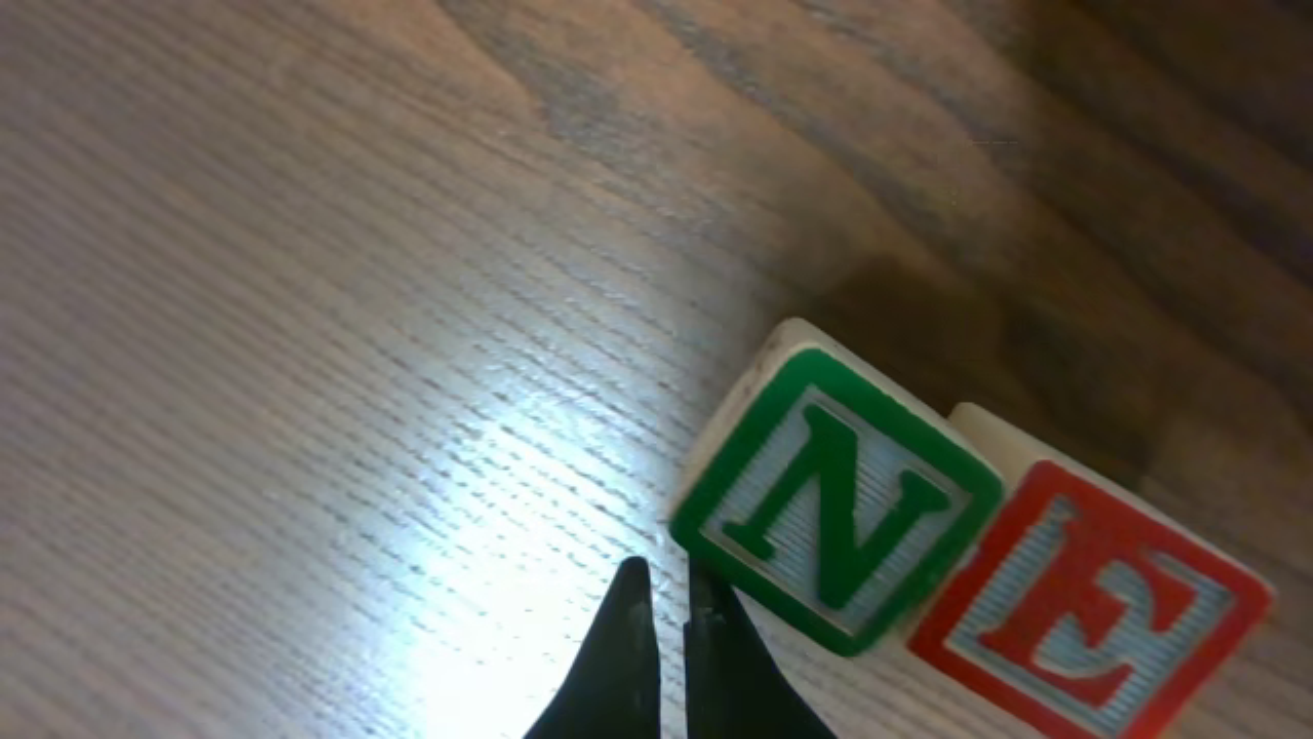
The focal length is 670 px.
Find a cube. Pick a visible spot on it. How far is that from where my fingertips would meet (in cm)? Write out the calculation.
Where the fingertips would meet: pixel (649, 610), depth: about 9.5 cm
Cube: pixel (842, 499), depth: about 7.7 cm
Ahead = object depth - fingertip depth = 7.7 - 9.5 = -1.8 cm
Right of the fingertips: about 2.2 cm
Down from the fingertips: about -1.9 cm
Distance = sqrt(ahead^2 + right^2 + down^2) = sqrt((-1.8)^2 + 2.2^2 + (-1.9)^2) = 3.4 cm
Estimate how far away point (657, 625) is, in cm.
7.3
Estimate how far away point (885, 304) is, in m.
0.102
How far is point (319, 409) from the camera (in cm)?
12.0
